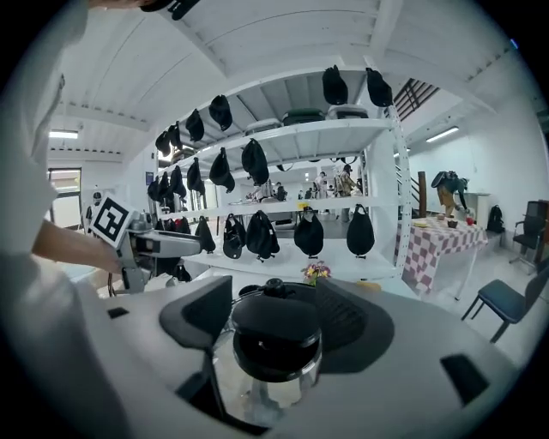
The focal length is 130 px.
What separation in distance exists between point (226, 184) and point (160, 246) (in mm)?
627

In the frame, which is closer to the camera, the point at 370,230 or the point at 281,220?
the point at 370,230

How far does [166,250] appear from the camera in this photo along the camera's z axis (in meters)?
0.162

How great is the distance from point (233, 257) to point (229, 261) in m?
0.112

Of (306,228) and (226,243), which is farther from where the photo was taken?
(226,243)

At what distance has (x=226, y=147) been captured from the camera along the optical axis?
742mm

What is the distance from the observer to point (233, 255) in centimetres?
78.1

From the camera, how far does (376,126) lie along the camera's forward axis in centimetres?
49.9

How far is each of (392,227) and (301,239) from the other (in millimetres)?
924

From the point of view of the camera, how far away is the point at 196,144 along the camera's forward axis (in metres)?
1.387

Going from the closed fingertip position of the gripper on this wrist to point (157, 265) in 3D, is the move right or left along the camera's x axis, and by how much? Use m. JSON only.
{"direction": "left", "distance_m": 0.225}

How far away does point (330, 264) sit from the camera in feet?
2.450

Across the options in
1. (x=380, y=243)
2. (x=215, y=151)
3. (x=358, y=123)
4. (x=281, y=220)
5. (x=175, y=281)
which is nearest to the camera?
(x=358, y=123)

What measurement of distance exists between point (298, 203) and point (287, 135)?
39.2 centimetres

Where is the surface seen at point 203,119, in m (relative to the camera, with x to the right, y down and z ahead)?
(-0.630, -0.863, 0.915)

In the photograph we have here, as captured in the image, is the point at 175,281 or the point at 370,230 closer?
the point at 370,230

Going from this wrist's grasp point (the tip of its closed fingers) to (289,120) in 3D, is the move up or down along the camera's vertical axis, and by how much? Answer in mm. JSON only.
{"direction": "up", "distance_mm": 709}

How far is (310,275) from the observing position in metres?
0.447

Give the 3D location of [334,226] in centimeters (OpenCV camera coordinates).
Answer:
(176.5, 32.5, 351.4)

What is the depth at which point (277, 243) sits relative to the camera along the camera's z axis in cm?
71.7

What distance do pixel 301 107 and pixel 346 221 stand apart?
3242 mm

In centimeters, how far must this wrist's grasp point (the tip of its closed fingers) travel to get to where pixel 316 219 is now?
56.6

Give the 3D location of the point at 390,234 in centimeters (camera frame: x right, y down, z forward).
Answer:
(102.7, 16.7, 90.0)

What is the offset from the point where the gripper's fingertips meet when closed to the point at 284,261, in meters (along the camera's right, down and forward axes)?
(0.076, 0.256, 0.720)

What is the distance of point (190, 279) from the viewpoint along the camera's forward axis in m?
1.070

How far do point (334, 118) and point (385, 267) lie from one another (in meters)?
1.001

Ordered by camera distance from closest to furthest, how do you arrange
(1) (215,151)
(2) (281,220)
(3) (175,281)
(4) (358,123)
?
(4) (358,123) → (1) (215,151) → (3) (175,281) → (2) (281,220)
